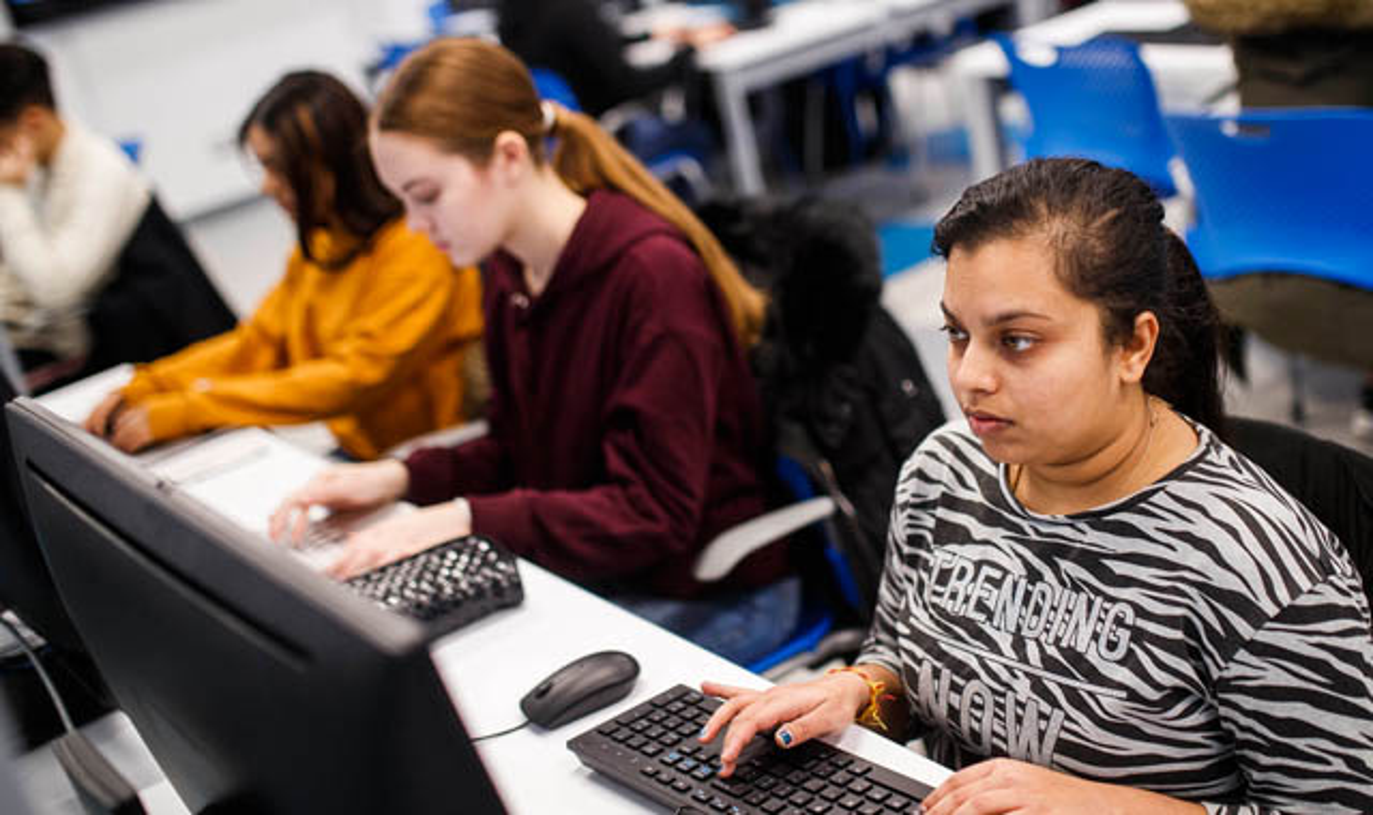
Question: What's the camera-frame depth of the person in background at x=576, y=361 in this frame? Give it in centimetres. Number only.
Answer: 230

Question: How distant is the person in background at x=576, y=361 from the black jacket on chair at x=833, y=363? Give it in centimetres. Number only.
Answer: 29

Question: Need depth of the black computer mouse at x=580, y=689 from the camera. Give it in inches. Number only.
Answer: 73

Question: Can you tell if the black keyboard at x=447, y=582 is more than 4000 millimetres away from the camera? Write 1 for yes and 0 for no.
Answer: 0

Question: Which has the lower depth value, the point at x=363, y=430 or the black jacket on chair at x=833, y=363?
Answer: black jacket on chair at x=833, y=363

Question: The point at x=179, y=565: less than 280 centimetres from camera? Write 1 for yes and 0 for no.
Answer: 1

